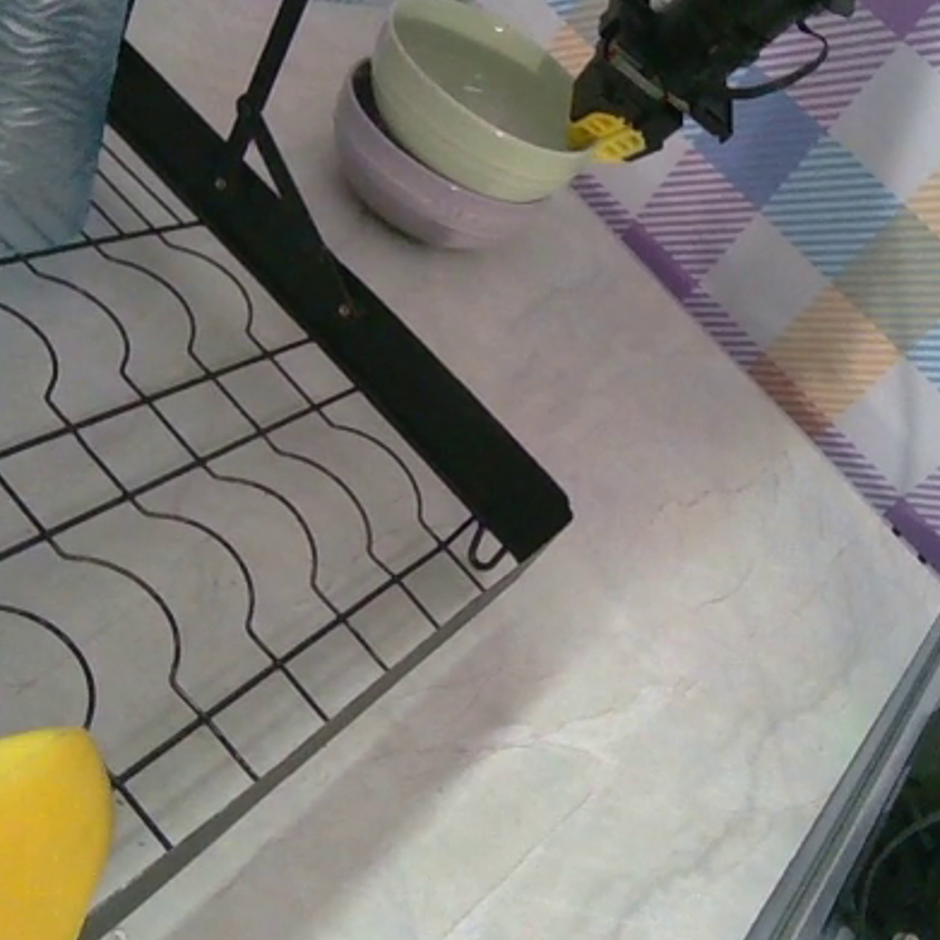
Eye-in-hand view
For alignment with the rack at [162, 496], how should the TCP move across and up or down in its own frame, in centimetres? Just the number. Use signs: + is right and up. -16.7, -12.3
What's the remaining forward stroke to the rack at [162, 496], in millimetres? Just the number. 263
